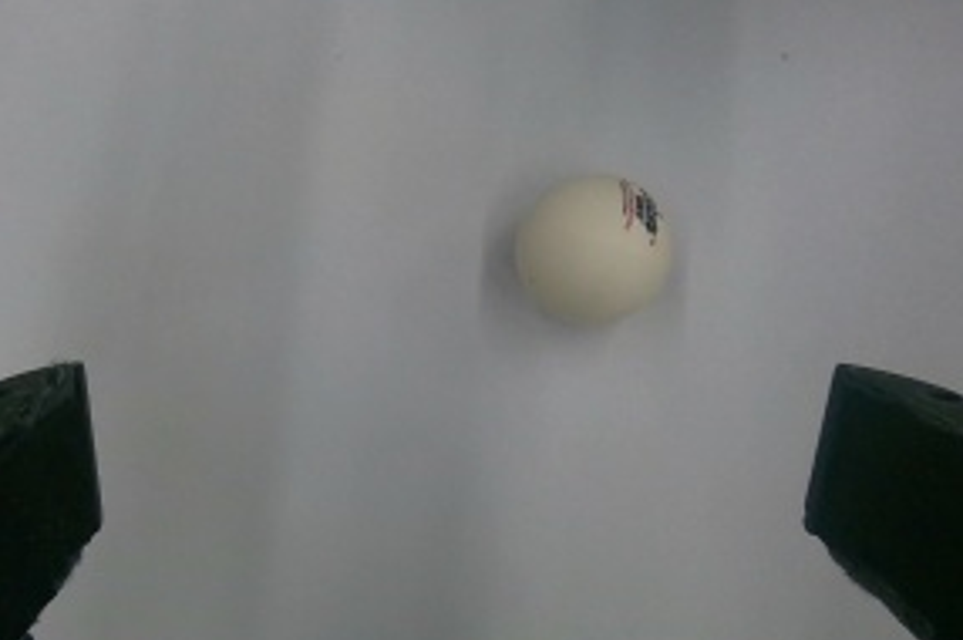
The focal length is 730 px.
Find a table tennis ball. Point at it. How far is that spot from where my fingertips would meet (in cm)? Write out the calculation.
Where the fingertips would meet: at (449, 388), depth: about 11.4 cm
Table tennis ball: at (594, 237), depth: about 18.1 cm
Ahead = object depth - fingertip depth = 18.1 - 11.4 = 6.7 cm
Right of the fingertips: about 4.2 cm
Down from the fingertips: about -3.3 cm
Distance = sqrt(ahead^2 + right^2 + down^2) = sqrt(6.7^2 + 4.2^2 + (-3.3)^2) = 8.6 cm
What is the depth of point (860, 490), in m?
0.07
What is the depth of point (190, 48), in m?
0.25
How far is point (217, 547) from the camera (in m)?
0.23
